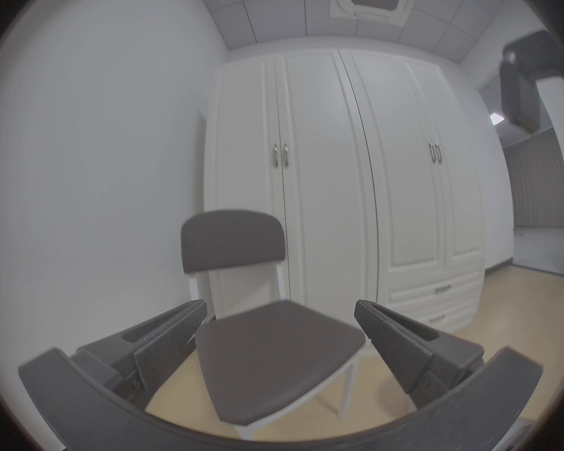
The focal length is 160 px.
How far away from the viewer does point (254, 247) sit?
0.590 metres

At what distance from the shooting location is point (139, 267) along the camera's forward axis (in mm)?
558

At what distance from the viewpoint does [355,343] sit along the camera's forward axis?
0.326 m

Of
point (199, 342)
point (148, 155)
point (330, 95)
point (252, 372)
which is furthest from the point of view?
point (330, 95)

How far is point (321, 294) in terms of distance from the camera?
2.279 feet

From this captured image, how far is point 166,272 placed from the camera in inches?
28.14

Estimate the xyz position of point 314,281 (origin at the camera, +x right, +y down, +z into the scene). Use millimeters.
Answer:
(143, 245, 697)

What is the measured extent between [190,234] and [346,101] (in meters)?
0.908

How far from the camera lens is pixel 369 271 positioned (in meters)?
0.664

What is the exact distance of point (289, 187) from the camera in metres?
0.705

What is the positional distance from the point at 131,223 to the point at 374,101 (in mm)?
1276

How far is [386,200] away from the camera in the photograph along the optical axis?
25.56 inches

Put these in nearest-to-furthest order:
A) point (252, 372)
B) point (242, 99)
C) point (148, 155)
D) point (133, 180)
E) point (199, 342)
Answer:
1. point (252, 372)
2. point (199, 342)
3. point (133, 180)
4. point (148, 155)
5. point (242, 99)

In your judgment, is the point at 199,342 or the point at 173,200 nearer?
the point at 199,342

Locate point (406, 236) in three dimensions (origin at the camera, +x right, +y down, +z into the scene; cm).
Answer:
(57.0, 5.0, 63.9)

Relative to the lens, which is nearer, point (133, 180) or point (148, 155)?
point (133, 180)

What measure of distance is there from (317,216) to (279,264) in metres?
0.256

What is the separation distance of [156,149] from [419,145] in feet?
4.366

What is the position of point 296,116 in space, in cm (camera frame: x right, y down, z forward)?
(6.9, -52.4, 69.5)

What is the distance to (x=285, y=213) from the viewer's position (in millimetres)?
709

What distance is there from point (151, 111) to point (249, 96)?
1.717 feet

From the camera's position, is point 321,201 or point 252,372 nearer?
point 252,372

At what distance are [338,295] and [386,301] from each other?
0.793ft
